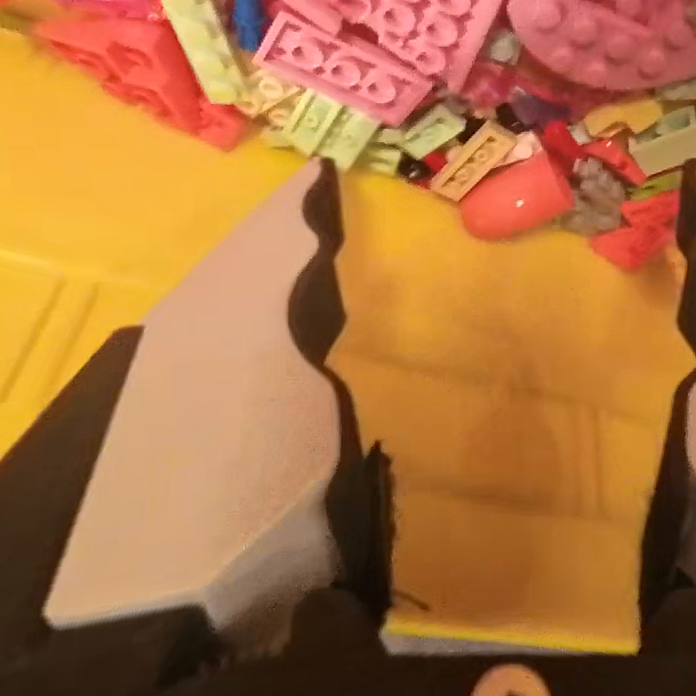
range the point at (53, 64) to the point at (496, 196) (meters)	0.098
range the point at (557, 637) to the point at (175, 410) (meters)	0.102
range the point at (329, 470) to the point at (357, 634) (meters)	0.018
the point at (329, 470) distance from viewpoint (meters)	0.077
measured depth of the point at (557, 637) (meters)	0.148
